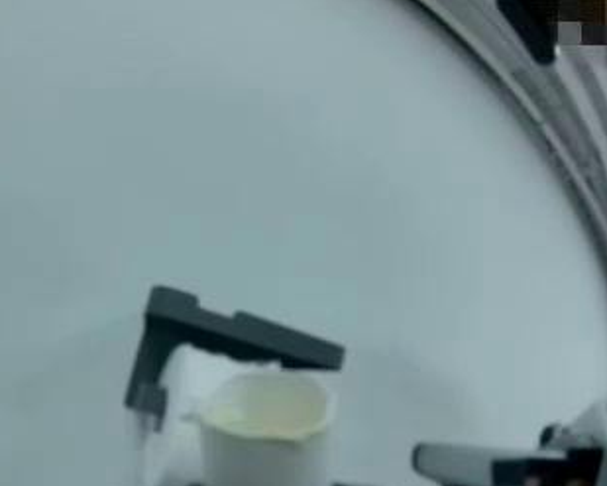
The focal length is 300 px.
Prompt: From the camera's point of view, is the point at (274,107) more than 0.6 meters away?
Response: No.

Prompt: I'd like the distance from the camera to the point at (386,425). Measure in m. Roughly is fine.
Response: 0.35

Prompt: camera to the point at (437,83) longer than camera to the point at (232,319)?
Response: Yes.

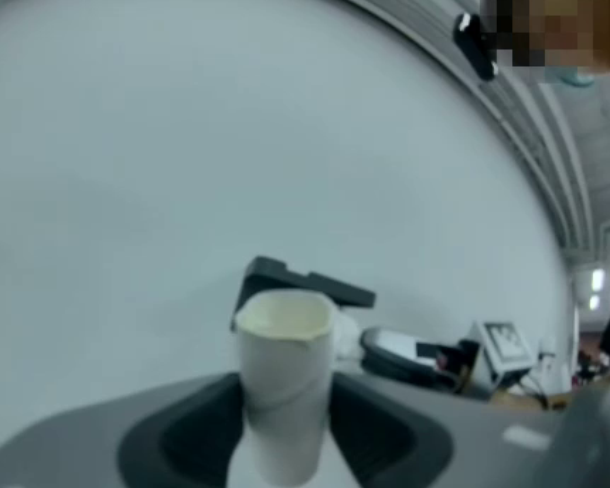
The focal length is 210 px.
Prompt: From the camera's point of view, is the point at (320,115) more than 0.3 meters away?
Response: Yes.

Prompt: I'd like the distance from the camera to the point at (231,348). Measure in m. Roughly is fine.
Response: 0.28

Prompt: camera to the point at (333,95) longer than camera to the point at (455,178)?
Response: No.

